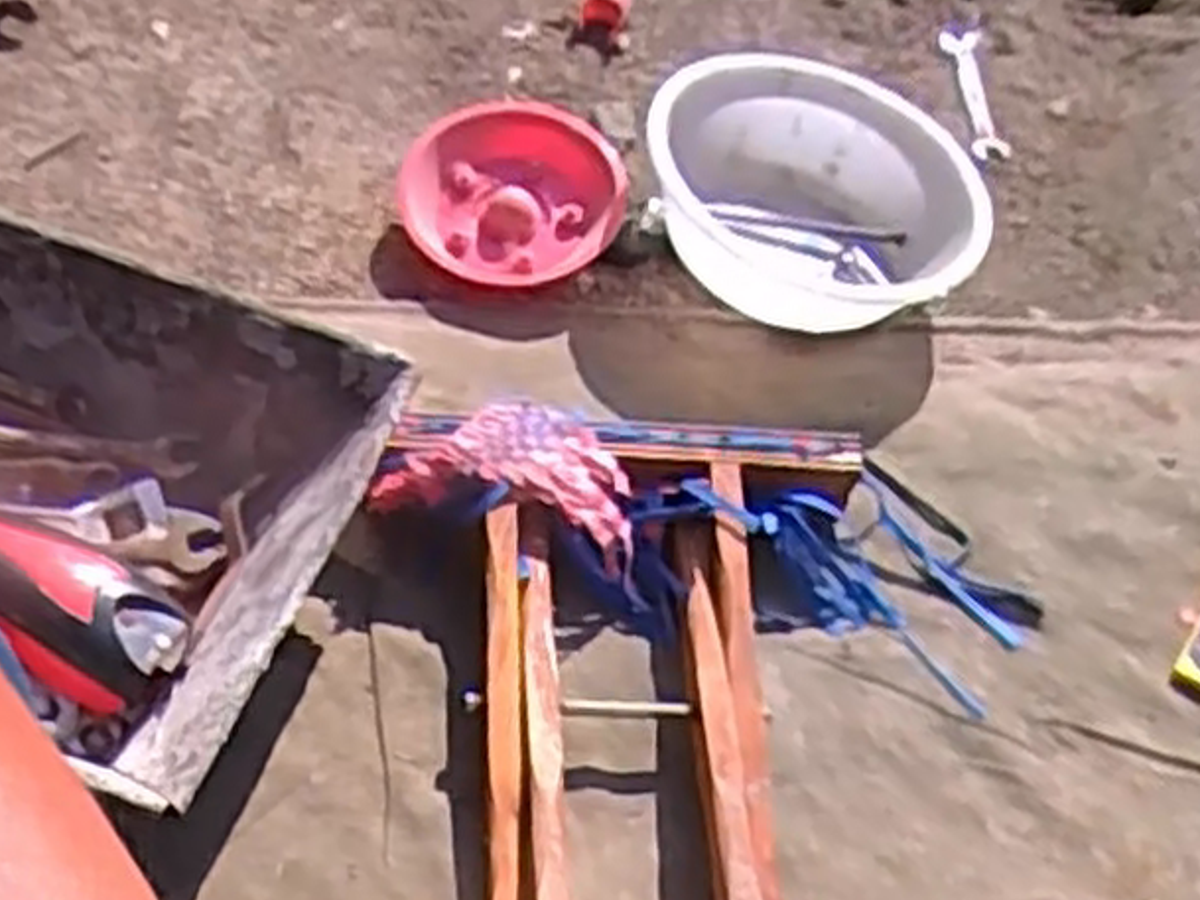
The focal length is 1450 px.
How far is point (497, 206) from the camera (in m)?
1.070
